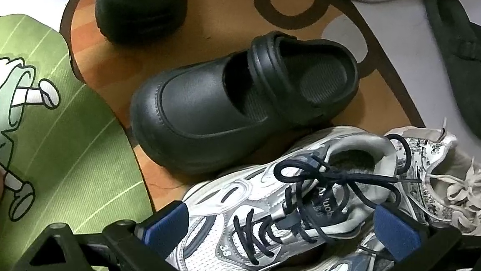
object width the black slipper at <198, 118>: 9.0cm
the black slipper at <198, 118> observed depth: 26.6cm
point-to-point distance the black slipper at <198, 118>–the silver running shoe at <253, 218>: 9.8cm
